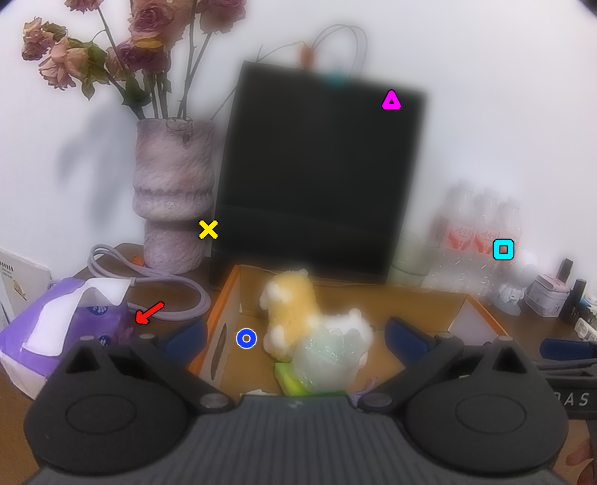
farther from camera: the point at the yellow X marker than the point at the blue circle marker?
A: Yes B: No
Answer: A
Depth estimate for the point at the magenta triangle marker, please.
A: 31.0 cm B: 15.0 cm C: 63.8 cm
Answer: A
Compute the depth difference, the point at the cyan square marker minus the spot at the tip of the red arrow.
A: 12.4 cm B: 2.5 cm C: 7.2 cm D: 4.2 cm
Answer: A
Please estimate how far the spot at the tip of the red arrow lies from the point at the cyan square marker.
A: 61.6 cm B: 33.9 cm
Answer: A
